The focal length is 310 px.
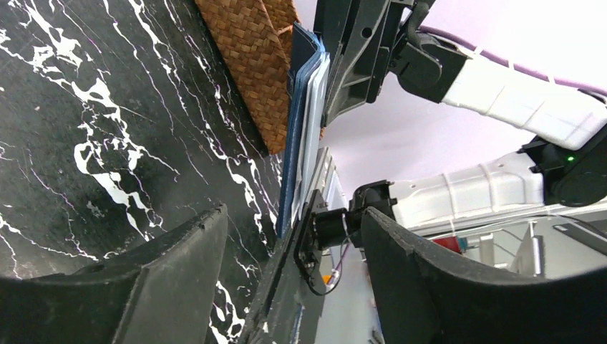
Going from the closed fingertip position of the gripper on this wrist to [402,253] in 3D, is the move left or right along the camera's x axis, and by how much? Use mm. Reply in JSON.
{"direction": "right", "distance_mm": 33}

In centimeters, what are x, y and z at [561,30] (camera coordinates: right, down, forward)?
(49.7, -27.2, 57.7)

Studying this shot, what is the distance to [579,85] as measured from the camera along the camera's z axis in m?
0.355

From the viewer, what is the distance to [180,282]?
0.090 meters

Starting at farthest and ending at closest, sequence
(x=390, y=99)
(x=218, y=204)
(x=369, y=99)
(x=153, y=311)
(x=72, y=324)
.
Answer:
(x=390, y=99) > (x=218, y=204) > (x=369, y=99) > (x=153, y=311) > (x=72, y=324)

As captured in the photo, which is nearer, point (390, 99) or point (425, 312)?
point (425, 312)

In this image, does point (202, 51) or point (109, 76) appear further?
point (202, 51)

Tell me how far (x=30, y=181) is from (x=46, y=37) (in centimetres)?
9.7

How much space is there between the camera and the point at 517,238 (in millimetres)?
786

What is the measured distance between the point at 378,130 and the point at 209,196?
531 millimetres

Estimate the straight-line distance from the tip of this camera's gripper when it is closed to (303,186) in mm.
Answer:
37

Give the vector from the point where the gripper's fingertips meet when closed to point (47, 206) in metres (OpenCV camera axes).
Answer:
(-0.138, 0.000, 0.021)

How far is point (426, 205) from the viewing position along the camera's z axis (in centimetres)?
45.1

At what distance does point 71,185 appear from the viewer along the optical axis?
18.6 centimetres

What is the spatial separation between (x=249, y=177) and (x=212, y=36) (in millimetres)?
186

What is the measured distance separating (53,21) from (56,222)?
5.29 inches

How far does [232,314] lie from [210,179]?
13.2 centimetres

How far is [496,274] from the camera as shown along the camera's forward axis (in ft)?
0.225

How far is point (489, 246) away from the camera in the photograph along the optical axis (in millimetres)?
812

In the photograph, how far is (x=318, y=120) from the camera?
18.4 cm

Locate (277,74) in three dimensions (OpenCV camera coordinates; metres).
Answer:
(-0.026, -0.128, 0.394)

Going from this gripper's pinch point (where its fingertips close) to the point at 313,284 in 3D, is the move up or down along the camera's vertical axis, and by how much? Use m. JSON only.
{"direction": "down", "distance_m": 0.149}

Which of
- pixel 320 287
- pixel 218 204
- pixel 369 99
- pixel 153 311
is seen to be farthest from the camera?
pixel 320 287

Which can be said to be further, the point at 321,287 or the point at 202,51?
the point at 321,287

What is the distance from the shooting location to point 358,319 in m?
0.663

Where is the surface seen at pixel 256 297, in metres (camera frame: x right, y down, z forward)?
(-0.045, 0.134, 0.338)

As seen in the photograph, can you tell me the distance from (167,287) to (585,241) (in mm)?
932
